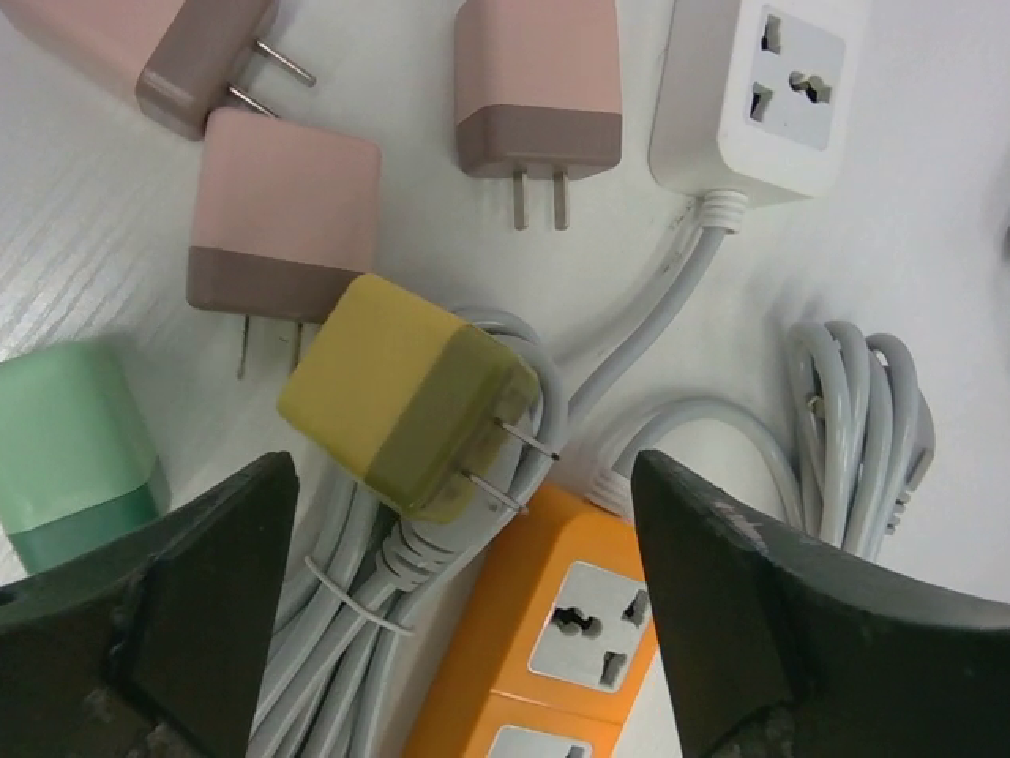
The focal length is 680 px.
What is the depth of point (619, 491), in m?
0.205
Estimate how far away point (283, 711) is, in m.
0.170
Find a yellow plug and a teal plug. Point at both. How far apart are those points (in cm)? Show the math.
Yellow plug: at (409, 390), depth ≈ 13.9 cm
Teal plug: at (46, 409), depth ≈ 13.4 cm
Difference in the image plane ≈ 7.2 cm
Depth difference = 13.9 − 13.4 = 0.5 cm
Straight-line distance = √(difference in the image plane² + depth difference²) = √(7.2² + 0.5²) = 7.2 cm
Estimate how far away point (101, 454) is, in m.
0.140
